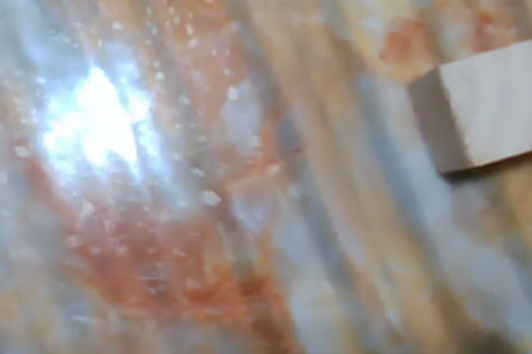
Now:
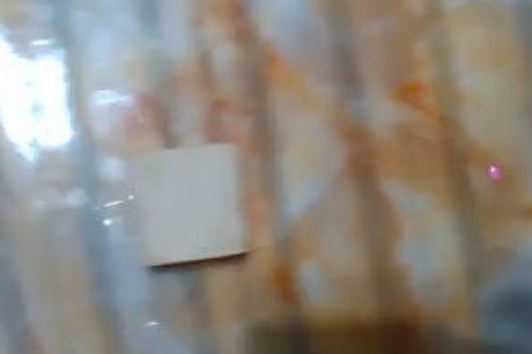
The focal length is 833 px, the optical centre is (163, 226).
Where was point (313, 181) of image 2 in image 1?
out of view
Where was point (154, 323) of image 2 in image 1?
[460, 233]
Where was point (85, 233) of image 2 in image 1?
[379, 157]
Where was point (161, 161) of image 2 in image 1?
[473, 65]
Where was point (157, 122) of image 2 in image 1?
[428, 44]
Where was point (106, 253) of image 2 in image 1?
[401, 174]
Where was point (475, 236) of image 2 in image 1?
out of view
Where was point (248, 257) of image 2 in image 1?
out of view
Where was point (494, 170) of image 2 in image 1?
out of view
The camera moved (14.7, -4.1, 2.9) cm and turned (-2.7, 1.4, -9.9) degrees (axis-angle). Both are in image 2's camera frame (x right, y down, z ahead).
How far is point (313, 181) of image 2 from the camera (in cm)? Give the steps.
Match in image 1: out of view, so can't triangulate
Depth ≈ 41.0 cm
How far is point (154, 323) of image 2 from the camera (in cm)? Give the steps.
Match in image 1: (460, 233)
Lens distortion: small
Corrected for the turn = (460, 233) rotated by (2.7, -1.4, 9.9) degrees = (435, 243)
Parallax in x = 435 − 154 = 281 px
Pixels from centre = 435 − 163 = 272 px
Depth = (focal length × move right − pixels from centre × move ahead) ÷ parallax = (833 × 14.7 − 272 × 2.9) ÷ 281 = (12245.1 − 788.8) ÷ 281 = 11456.3 ÷ 281 = 40.8 cm
